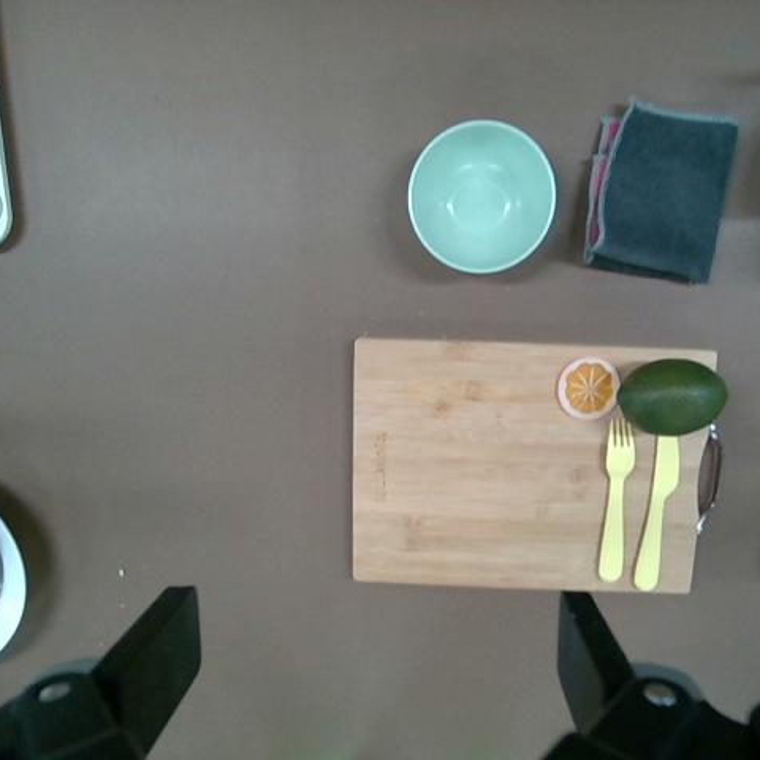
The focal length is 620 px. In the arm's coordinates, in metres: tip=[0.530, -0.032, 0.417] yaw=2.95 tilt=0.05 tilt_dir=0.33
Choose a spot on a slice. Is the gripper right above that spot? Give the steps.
Slice: pixel (588, 380)
Where the gripper would land: (428, 385)
Gap right in the image ~ 0.143 m
Gap up in the image ~ 0.004 m
Image right, in the arm's axes = (cos(yaw), sin(yaw)) = (cos(2.95), sin(2.95)) = (-0.982, 0.190)
Image up, in the arm's axes = (-sin(yaw), cos(yaw)) = (-0.190, -0.982)
Move = gap right * image right + gap up * image up = 0.143 * (-0.982, 0.190) + 0.004 * (-0.190, -0.982) = (-0.141, 0.023) m
Target = tip + move = (0.530, -0.032) + (-0.141, 0.023) = (0.389, -0.009) m
Length of the move = sqrt((-0.141)**2 + 0.023**2) = 0.143 m
Lined up (within 0.02 m)? 0.143 >= 0.02, so no
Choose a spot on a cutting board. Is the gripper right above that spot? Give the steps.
Cutting board: pixel (482, 483)
Where the gripper would land: (428, 385)
Gap right in the image ~ 0.049 m
Gap up in the image ~ -0.093 m
Image right, in the arm's axes = (cos(yaw), sin(yaw)) = (cos(2.95), sin(2.95)) = (-0.982, 0.190)
Image up, in the arm's axes = (-sin(yaw), cos(yaw)) = (-0.190, -0.982)
Move = gap right * image right + gap up * image up = 0.049 * (-0.982, 0.190) + (-0.093) * (-0.190, -0.982) = (-0.030, 0.101) m
Target = tip + move = (0.530, -0.032) + (-0.030, 0.101) = (0.500, 0.069) m
Length of the move = sqrt((-0.030)**2 + 0.101**2) = 0.105 m
Lined up (within 0.02 m)? 0.105 >= 0.02, so no
